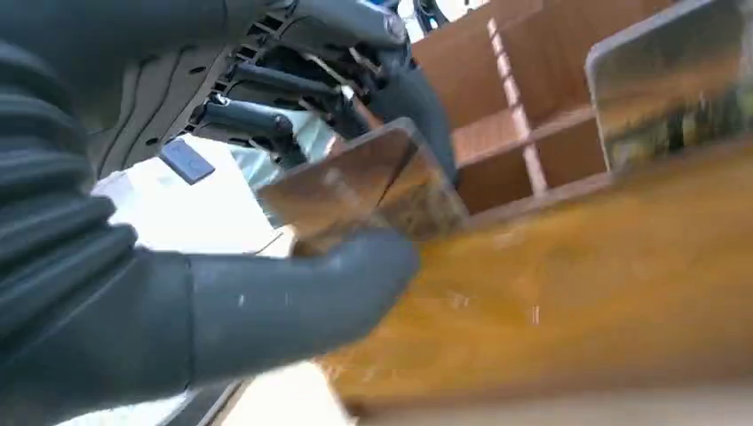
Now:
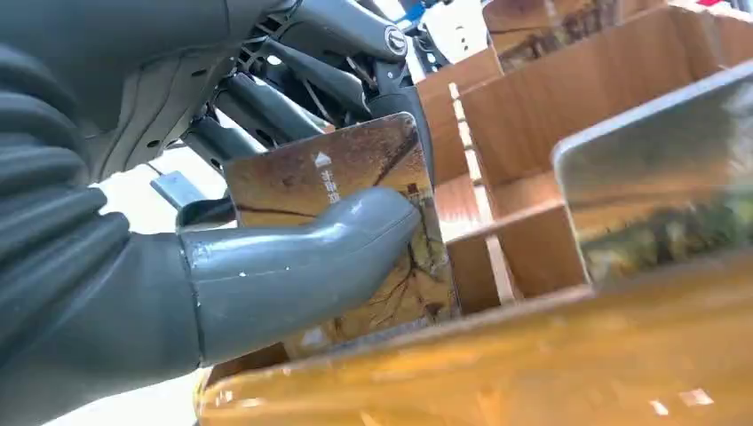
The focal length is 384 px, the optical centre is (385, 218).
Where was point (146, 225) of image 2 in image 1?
[153, 195]
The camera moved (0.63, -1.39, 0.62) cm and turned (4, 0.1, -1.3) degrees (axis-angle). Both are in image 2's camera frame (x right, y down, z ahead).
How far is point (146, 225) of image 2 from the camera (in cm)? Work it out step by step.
In image 1: (153, 195)
Lens distortion: small
With the camera's turn undone = (153, 195) rotated by (-4, -0.1, 1.3) degrees = (153, 217)
Parallax in y = 217 - 225 = -8 px, too small to triangulate
Estimated depth ≈ 56.8 cm
